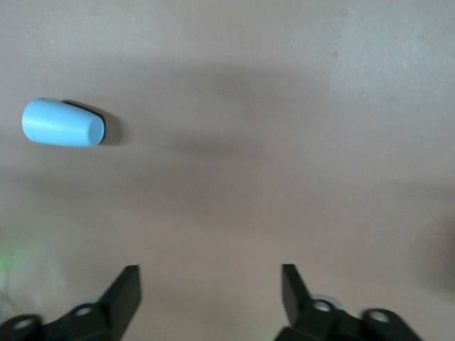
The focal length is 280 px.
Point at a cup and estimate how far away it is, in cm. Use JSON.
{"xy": [62, 123], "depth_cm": 44.6}
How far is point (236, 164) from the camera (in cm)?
46.1
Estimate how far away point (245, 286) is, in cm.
54.8
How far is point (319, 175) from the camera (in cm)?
43.2
